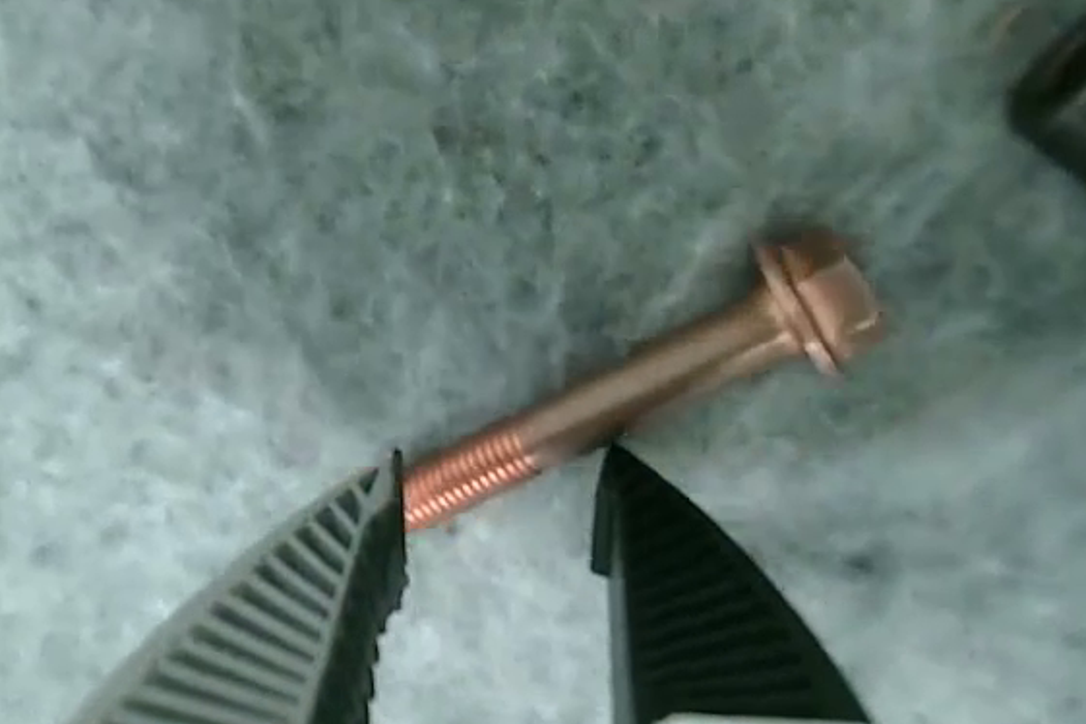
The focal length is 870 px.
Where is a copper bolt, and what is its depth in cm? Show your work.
Location: (659, 370)
Opposite edges: (461, 437), (866, 282)
Span in pixels = √((866 − 461)² + (437 − 282)²) = 434 px
Real span ≈ 6.7 cm
Distance = focal length × real span / span in pixels = 870 × 6.7 / 434 = 13.4 cm
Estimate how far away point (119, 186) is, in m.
0.145
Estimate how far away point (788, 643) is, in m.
0.093
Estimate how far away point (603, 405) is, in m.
0.138
